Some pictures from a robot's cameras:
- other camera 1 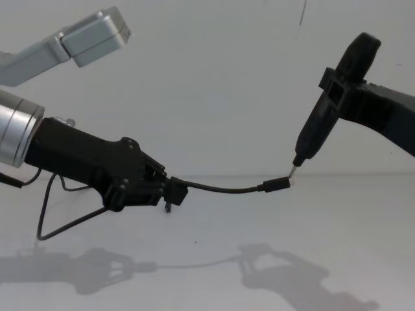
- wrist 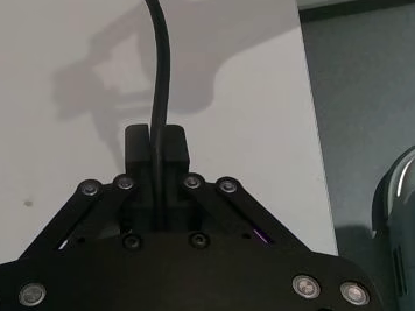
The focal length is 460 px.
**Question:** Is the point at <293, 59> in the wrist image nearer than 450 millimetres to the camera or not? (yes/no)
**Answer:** Yes

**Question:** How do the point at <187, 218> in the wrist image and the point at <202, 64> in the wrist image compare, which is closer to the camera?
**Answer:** point at <187, 218> in the wrist image

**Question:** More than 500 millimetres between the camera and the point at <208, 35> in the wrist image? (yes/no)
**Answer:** No

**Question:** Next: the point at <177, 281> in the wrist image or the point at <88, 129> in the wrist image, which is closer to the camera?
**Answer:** point at <177, 281> in the wrist image

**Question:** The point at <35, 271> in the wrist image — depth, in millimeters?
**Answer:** 111

